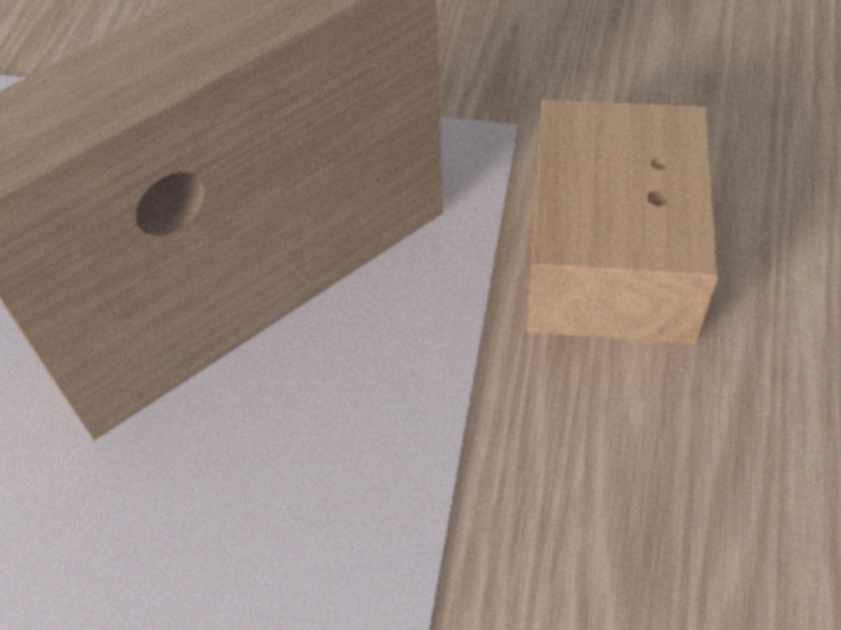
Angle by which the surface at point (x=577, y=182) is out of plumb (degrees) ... 90
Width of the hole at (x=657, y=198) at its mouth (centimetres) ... 0.8
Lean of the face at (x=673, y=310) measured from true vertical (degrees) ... 0
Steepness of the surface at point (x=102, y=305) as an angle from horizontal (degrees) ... 90
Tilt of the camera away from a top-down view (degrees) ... 34
